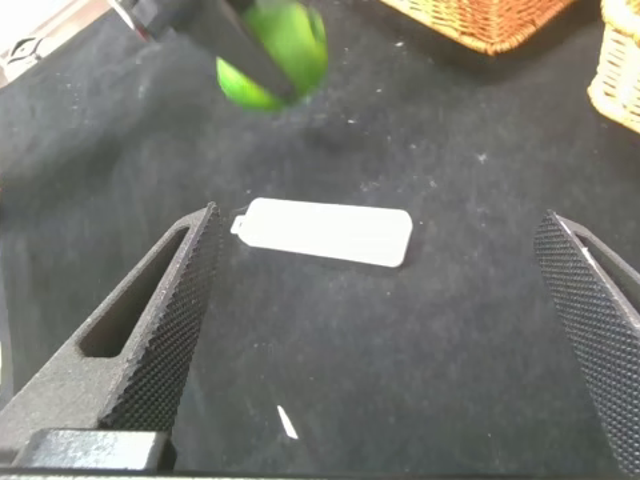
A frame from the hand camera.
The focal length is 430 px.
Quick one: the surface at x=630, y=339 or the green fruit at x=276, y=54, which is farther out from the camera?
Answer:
The green fruit at x=276, y=54
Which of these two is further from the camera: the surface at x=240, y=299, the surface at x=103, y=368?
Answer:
The surface at x=240, y=299
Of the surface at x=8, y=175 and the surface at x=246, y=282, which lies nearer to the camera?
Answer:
The surface at x=246, y=282
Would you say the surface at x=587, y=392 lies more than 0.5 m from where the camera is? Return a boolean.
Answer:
False
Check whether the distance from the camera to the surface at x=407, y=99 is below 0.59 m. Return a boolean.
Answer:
True
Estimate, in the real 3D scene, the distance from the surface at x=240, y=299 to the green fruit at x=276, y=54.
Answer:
Roughly 0.168 m
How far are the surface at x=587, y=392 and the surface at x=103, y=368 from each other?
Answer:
Roughly 0.215 m
